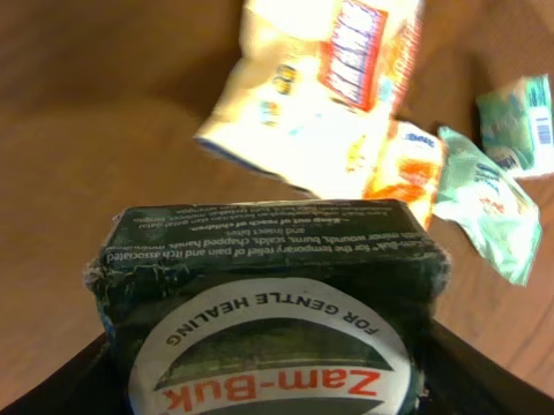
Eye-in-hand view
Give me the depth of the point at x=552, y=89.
~364 millimeters
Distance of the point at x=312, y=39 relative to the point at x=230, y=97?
~71 millimeters
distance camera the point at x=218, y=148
~207 millimeters
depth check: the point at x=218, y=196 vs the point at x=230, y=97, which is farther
The point at x=218, y=196
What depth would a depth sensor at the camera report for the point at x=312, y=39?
~241 millimeters
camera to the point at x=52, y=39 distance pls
~230 millimeters
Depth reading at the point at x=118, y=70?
~242 millimeters
